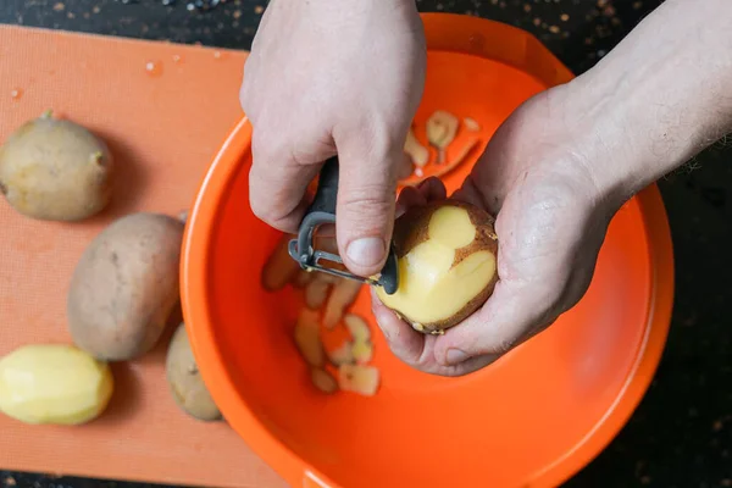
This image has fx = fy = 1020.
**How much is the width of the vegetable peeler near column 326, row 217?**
2.5 inches

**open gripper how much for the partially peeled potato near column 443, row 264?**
2.3 inches

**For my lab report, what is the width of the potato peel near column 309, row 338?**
0.6 inches

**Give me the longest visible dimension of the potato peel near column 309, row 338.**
1.6 inches

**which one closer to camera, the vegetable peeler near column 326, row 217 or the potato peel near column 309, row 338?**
The vegetable peeler

